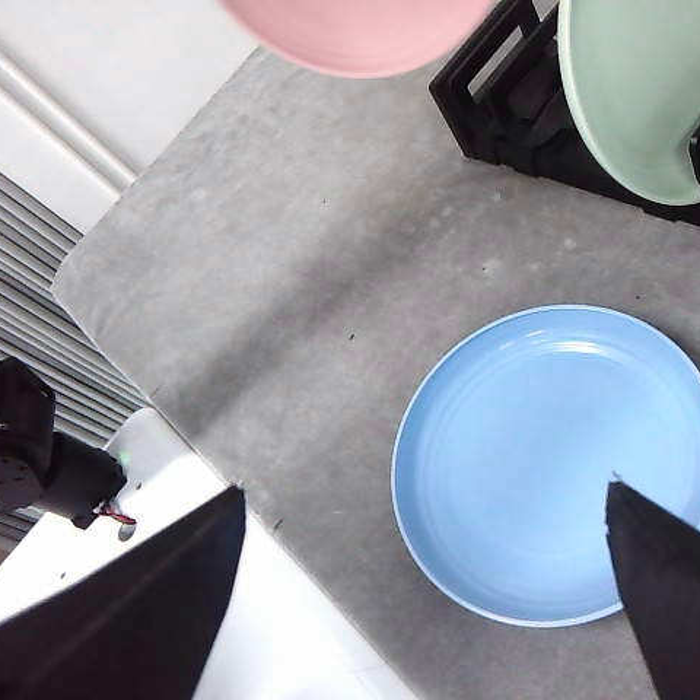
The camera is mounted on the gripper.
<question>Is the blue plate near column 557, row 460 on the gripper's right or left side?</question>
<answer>right</answer>
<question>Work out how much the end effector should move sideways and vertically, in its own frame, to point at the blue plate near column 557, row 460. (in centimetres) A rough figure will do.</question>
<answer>8 right / 14 down</answer>
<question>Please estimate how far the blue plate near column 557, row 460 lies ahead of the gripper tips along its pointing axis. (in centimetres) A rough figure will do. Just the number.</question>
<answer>24</answer>
